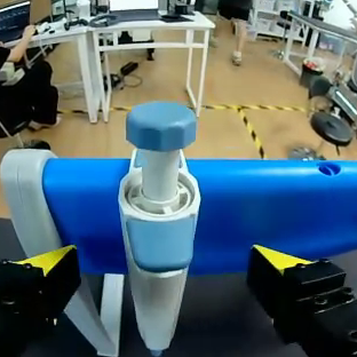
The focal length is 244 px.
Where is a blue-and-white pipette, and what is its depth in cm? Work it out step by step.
Position in the image: (160, 219)
Edge pixels: (122, 228), (195, 228)
Span in pixels = 195 - 122 = 73 px
Real span: about 2.1 cm
Depth = focal length * real span / span in pixels = 244 * 2.1 / 73 = 7.0 cm
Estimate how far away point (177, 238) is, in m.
0.07
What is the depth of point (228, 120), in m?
1.87
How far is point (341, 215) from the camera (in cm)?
10.5
